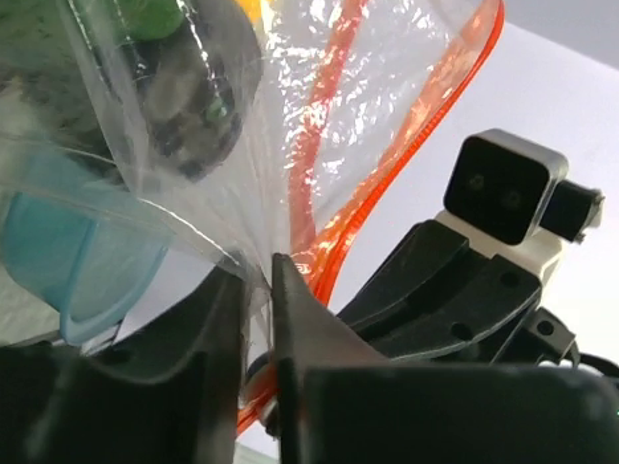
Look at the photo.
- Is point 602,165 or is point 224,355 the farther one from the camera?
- point 602,165
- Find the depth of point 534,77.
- approximately 0.883 m
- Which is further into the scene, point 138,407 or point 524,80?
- point 524,80
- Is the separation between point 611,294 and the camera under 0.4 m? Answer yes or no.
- no
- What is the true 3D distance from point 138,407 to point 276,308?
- approximately 0.059 m
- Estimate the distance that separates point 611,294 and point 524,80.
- approximately 0.378 m
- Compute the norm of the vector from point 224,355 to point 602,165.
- approximately 0.947 m
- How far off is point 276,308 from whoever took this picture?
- approximately 0.104 m
